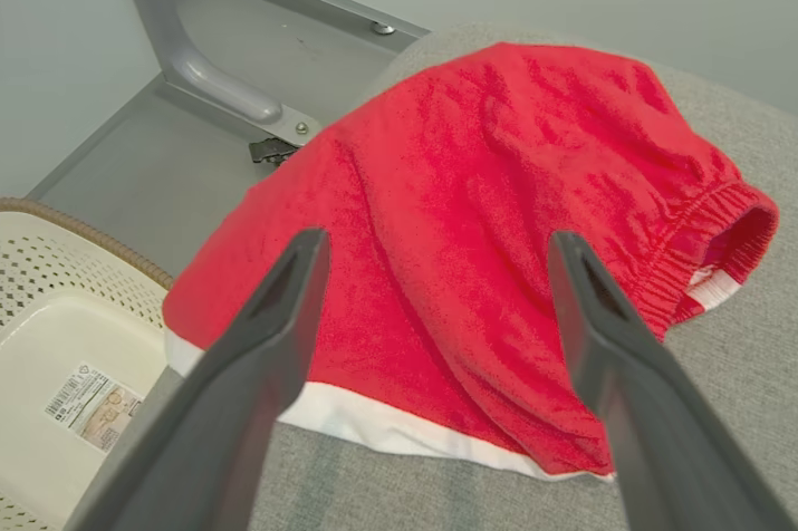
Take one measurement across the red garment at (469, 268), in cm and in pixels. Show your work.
Real size ≈ 22.4 cm
Edges: (350, 439), (618, 57)
Apparent size = sqrt((618 - 350)^2 + (439 - 57)^2) = 467 px
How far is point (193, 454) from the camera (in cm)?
6.2
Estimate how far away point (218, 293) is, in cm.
25.6
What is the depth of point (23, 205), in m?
0.49
